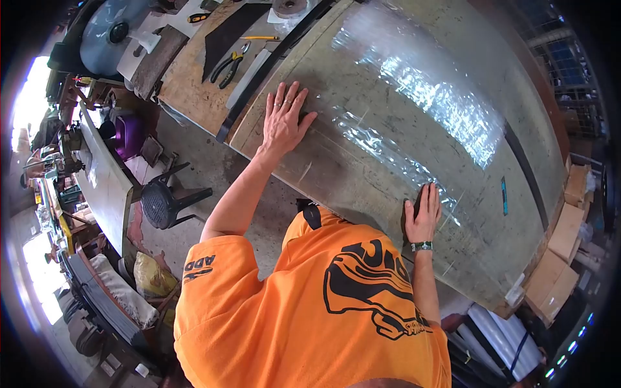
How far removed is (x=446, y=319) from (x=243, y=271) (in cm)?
251.2

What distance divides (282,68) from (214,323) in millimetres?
523

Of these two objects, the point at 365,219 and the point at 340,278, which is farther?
the point at 365,219

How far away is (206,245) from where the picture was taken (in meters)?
0.292

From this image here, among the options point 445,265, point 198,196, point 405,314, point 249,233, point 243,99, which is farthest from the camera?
point 249,233

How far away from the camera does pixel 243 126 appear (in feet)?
1.528

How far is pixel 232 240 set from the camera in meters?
0.312

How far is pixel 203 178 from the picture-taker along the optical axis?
1.351 meters

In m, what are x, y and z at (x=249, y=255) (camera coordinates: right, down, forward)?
(-0.105, 0.103, 0.301)

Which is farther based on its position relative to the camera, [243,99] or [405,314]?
[243,99]

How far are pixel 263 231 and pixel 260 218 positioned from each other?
0.103 metres

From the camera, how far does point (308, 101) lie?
17.67 inches

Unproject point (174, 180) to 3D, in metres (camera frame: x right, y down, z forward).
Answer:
(-1.170, -0.089, 1.366)

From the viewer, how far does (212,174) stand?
4.409ft

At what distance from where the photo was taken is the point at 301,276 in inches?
9.10

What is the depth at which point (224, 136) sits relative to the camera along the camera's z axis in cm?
48.5

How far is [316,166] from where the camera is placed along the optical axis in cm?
48.7

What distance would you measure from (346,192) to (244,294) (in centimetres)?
36.0

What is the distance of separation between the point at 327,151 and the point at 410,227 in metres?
0.285

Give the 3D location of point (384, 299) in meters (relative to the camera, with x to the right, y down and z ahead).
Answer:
(0.091, 0.140, 0.218)

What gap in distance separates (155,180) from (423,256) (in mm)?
1380

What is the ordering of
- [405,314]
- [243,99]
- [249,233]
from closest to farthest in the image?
[405,314] → [243,99] → [249,233]

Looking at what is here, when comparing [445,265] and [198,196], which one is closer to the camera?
[445,265]
